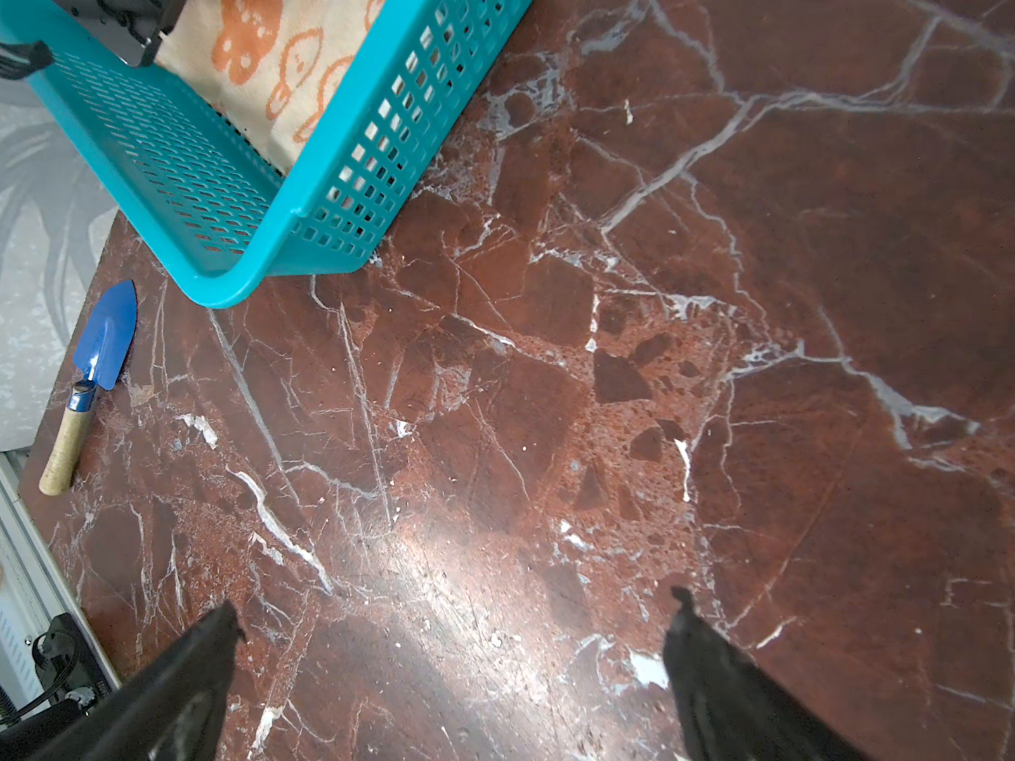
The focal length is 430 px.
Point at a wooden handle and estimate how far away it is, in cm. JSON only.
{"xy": [77, 421], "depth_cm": 40.4}
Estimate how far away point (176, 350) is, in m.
0.368
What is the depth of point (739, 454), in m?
0.193
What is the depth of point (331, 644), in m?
0.286
